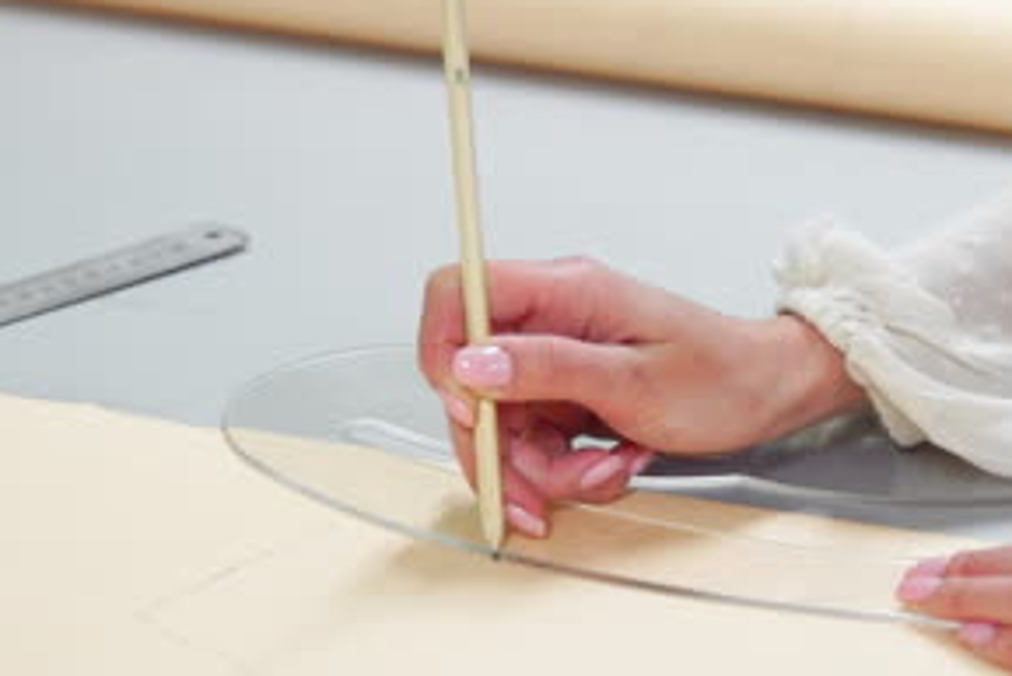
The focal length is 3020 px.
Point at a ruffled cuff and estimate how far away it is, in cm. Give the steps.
Position in the image: (845, 302)
Edges: (810, 225), (908, 443)
Size in pixels = √((908 - 810)² + (443 - 225)²) = 239 px
Real size ≈ 8.3 cm
Depth = focal length · real size / size in pixels = 3020 · 8.3 / 239 = 104.9 cm
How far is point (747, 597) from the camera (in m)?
0.97
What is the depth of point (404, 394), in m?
1.08
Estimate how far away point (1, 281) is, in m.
1.24
